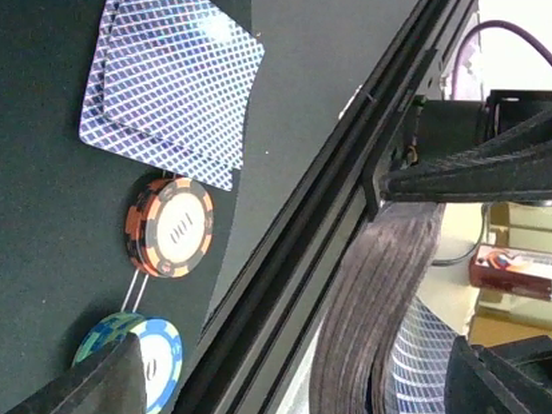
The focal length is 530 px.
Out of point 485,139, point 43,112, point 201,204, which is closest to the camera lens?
point 43,112

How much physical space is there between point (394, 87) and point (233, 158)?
9.18 inches

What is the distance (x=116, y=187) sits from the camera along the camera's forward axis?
193 mm

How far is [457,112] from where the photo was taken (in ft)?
1.390

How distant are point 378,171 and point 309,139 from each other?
0.100m

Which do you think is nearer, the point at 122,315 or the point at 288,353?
the point at 122,315

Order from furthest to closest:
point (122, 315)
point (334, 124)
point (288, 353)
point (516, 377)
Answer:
point (334, 124) > point (288, 353) > point (122, 315) > point (516, 377)

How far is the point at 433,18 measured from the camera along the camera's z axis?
508 mm

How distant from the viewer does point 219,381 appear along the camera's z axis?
0.899ft

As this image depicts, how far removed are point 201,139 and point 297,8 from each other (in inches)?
4.51

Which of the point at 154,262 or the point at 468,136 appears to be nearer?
the point at 154,262

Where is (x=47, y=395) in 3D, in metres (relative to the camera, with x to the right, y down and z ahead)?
(-0.031, 0.026, 0.074)

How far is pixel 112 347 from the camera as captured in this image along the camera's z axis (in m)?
0.093

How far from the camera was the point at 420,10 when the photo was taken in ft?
1.642

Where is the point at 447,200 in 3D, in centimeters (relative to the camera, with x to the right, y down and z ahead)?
(4.0, -0.1, 12.3)

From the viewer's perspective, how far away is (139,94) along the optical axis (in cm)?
19.1

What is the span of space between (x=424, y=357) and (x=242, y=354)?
0.185 metres

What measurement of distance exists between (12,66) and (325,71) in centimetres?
20.8

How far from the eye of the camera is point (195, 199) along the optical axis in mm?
216

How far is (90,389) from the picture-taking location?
0.263ft

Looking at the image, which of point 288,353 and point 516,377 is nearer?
point 516,377

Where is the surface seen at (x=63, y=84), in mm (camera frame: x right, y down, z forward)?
(-68, -39, 169)

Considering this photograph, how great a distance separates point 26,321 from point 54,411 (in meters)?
0.110
